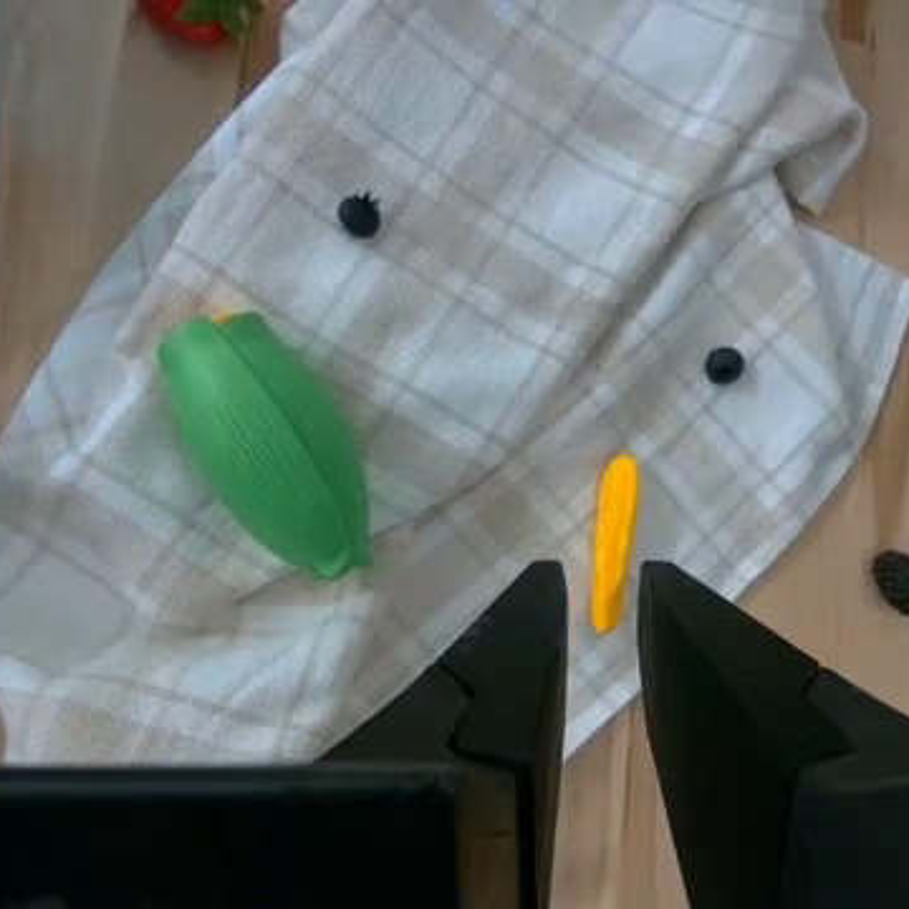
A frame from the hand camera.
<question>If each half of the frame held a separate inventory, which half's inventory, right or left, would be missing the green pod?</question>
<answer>right</answer>
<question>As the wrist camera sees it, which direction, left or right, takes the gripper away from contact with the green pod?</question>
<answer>right</answer>
